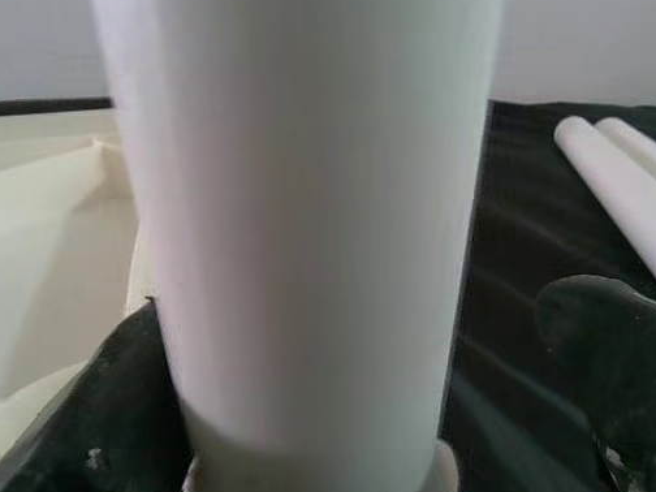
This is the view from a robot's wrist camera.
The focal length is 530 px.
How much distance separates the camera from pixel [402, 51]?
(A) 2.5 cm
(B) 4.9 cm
(B)
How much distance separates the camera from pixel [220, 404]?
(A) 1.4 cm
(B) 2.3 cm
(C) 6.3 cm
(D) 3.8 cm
(C)
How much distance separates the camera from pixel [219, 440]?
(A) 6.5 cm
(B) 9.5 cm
(A)
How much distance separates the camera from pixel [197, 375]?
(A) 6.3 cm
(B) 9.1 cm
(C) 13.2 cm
(A)
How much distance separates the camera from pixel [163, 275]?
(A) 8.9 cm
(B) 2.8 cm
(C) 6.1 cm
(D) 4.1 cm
(C)
